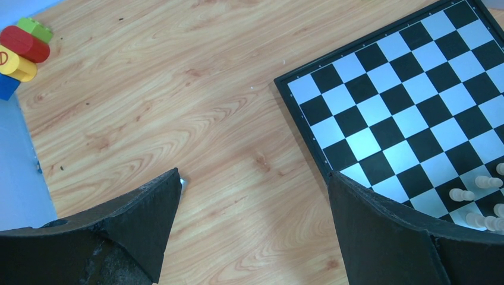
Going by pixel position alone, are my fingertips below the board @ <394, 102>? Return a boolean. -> true
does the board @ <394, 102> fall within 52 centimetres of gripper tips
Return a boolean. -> true
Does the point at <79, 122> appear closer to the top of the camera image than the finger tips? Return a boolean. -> true
